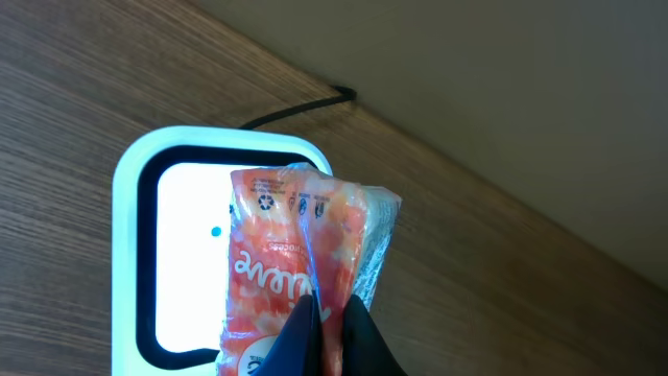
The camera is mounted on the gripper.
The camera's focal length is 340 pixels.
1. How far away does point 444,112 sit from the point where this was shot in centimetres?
27.4
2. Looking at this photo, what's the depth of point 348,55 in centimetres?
24.7
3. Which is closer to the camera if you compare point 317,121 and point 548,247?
point 317,121
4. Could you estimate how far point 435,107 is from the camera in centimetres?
27.2
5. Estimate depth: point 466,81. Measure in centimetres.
23.9
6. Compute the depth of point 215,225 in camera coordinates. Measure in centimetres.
13.2
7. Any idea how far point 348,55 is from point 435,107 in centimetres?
8.2
